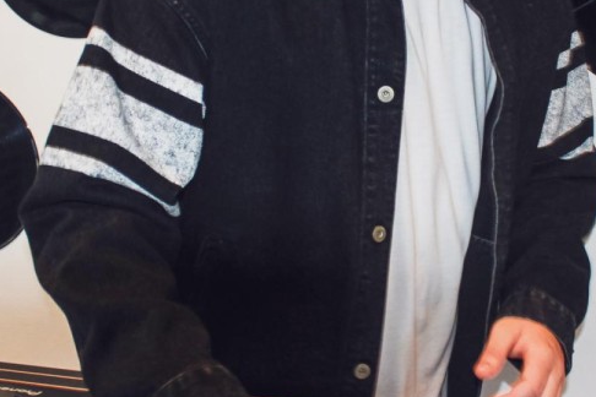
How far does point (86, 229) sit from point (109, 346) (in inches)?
5.6

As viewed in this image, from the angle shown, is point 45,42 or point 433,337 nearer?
point 433,337

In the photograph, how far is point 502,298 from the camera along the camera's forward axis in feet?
5.51

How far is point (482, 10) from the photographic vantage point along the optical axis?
1593mm

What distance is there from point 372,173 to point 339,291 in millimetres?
169

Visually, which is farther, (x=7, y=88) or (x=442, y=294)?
(x=7, y=88)

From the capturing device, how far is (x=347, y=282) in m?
1.58

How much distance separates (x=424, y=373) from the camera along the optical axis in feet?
5.63

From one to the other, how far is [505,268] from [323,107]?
1.31 ft

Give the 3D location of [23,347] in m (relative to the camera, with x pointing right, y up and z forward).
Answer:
(-0.59, -0.32, 2.56)

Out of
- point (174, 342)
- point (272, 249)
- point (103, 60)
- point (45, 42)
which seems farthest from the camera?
point (45, 42)

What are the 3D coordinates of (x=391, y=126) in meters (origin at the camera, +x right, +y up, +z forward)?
(0.12, 0.10, 1.55)

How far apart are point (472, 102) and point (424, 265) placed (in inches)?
9.4

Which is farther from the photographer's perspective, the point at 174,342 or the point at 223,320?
the point at 223,320

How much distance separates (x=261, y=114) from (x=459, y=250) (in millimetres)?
371

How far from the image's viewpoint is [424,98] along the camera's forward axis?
5.24ft

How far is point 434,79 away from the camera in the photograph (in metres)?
1.60

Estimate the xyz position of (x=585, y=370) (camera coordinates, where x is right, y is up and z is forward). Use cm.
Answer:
(56, -33, 230)

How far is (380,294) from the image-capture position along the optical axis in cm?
159

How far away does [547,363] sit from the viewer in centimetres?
135

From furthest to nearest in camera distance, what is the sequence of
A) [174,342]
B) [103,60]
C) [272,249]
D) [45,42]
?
[45,42] → [272,249] → [103,60] → [174,342]

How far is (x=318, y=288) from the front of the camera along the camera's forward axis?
5.22 feet

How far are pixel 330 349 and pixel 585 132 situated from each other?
511mm
